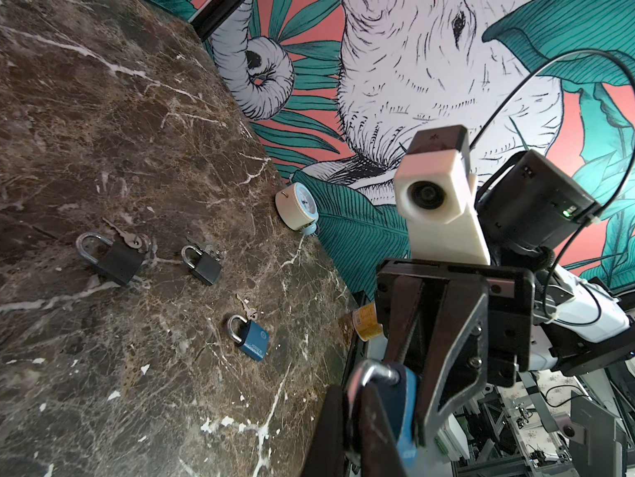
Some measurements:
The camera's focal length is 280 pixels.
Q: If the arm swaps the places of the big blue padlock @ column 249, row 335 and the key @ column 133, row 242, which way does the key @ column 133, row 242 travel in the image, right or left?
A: right
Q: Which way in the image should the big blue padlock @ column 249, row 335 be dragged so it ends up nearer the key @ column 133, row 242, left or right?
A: left
